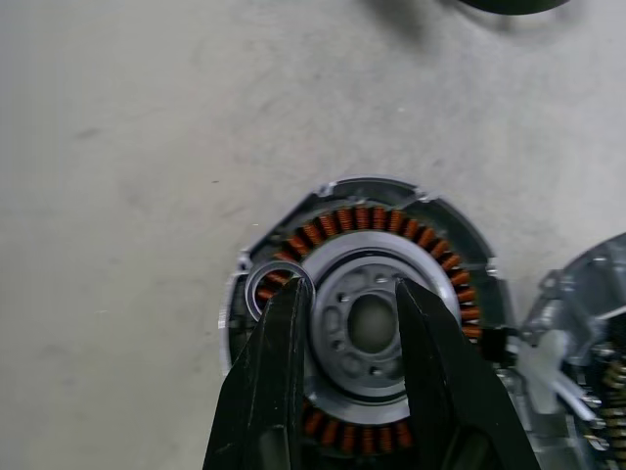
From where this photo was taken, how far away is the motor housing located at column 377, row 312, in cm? around 11.0 cm
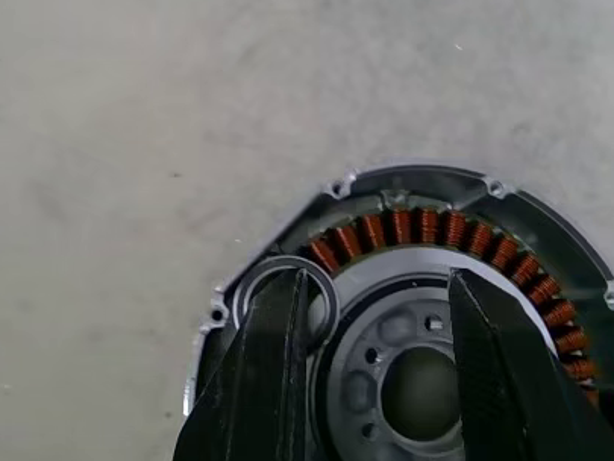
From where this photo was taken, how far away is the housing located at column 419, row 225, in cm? around 11.3 cm
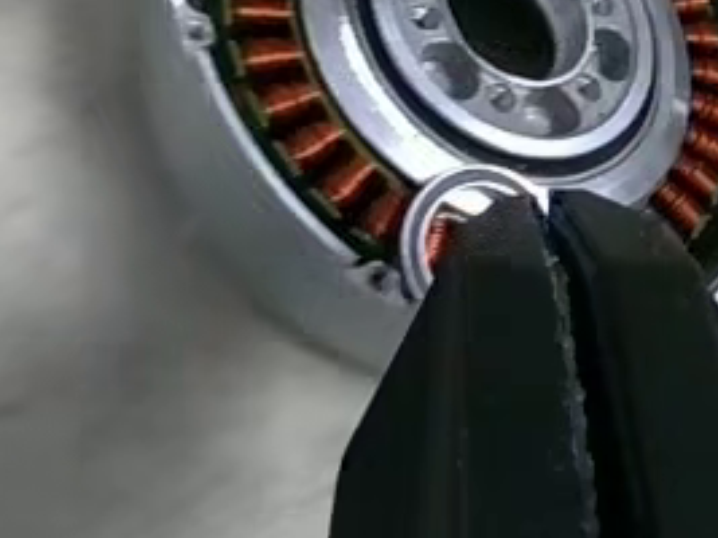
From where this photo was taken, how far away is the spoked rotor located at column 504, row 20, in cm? around 14.7 cm
